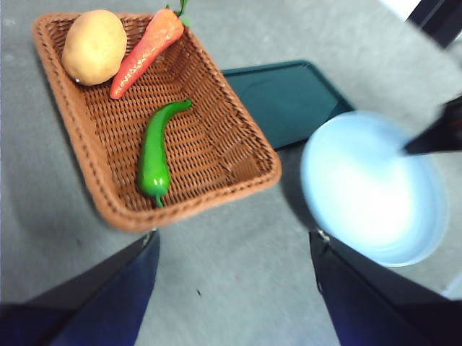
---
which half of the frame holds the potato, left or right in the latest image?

left

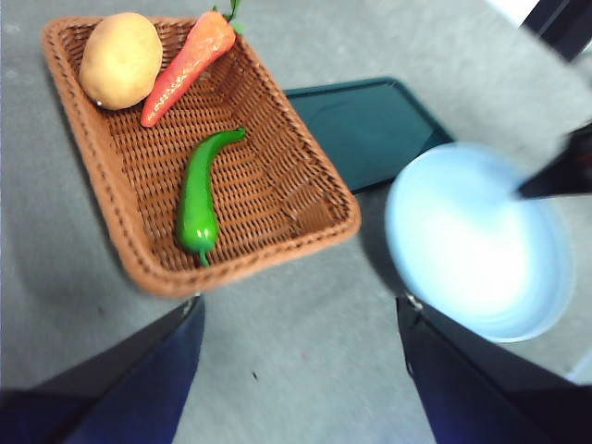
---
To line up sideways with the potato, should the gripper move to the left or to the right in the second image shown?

left

